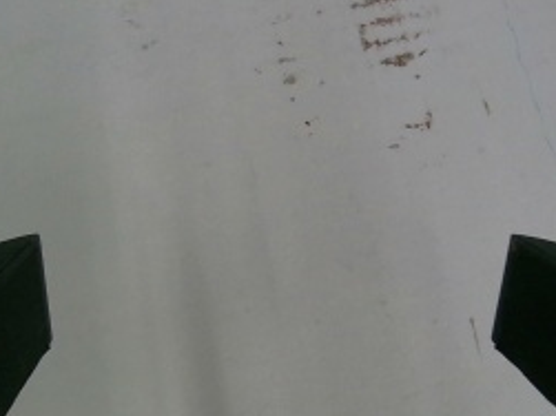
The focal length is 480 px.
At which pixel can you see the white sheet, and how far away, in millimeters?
(202, 235), 205 millimeters

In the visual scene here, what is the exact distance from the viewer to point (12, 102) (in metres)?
0.205

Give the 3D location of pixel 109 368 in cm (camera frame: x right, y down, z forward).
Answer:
(-6.8, 6.5, 18.7)

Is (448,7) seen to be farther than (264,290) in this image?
Yes

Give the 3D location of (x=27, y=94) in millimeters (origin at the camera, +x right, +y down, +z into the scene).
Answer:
(-113, -51, 207)

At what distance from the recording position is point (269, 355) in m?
0.199

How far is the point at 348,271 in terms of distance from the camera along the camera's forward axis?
8.36 inches

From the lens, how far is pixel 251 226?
0.210m

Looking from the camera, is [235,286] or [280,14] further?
[280,14]

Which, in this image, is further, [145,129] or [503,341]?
[145,129]

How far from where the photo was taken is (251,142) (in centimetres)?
21.9

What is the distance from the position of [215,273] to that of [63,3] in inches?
5.75

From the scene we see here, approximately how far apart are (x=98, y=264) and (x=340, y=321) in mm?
105

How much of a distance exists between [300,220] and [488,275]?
8.7 cm

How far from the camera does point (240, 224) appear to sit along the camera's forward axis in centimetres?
20.9

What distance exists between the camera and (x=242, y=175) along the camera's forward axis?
21.4cm

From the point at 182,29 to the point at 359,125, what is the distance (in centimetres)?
9.4

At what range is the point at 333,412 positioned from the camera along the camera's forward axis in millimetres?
198
